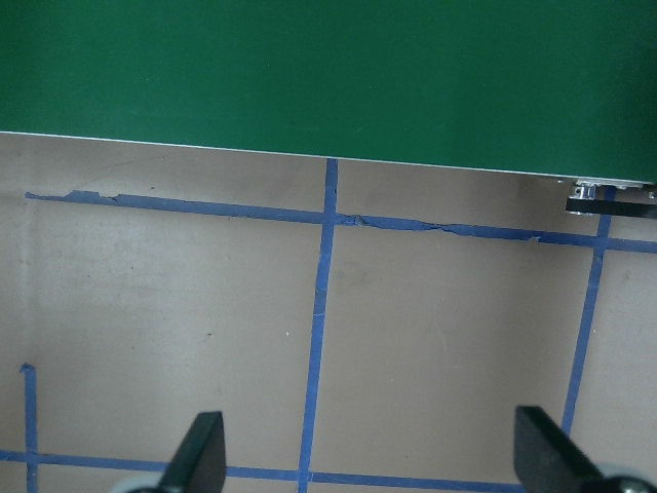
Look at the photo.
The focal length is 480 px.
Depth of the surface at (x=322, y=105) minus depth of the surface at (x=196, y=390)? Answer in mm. -106 mm
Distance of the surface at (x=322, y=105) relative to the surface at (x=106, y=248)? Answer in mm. 224 mm
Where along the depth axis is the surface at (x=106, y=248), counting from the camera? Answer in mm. 404 mm
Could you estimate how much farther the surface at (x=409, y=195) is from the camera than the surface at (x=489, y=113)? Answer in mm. 79 mm
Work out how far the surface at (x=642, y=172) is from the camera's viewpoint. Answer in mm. 333 mm
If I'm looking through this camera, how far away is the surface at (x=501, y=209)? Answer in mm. 410 mm
